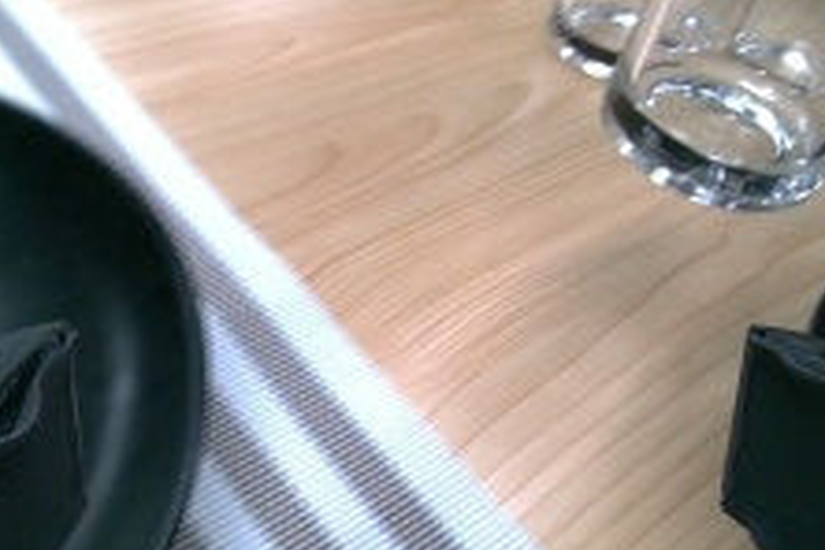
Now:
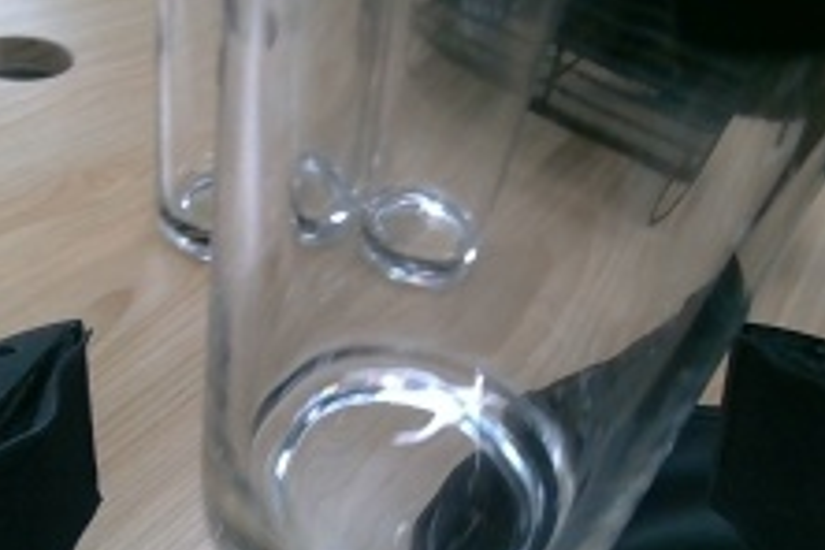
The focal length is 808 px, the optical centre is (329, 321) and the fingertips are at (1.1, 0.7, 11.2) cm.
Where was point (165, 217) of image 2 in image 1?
[558, 31]
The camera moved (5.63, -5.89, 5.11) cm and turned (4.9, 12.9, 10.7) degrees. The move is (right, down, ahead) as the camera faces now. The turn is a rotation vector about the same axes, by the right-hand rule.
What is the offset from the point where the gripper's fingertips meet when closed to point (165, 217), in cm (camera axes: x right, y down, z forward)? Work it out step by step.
Same point in image 1: (558, 31)
Lens distortion: small
With the camera's turn undone = (558, 31) rotated by (-4.9, -12.9, -10.7) degrees = (320, 95)
Parallax in x = 320 - 165 = 155 px
Pixels from centre = 320 - 329 = -9 px
Depth = (focal length × move right - pixels from centre × move ahead) / parallax = (808 × 5.63 - (-9) × 5.11) / 155 = (4549.04 - (-45.99)) / 155 = 4595.03 / 155 = 29.6 cm
Right of the camera = (x - centre x) × depth / focal length = (165 - 329) × 29.6 / 808 = -6.0 cm
Down from the camera = (y - centre y) × depth / focal length = (217 - 321) × 29.6 / 808 = -3.8 cm
Offset = (right, down, depth) - fingertips = (-6.0, -3.8, 29.6) - (1.1, 0.7, 11.2) = (-7.1, -4.5, 18.4) cm
Between the fingers? no
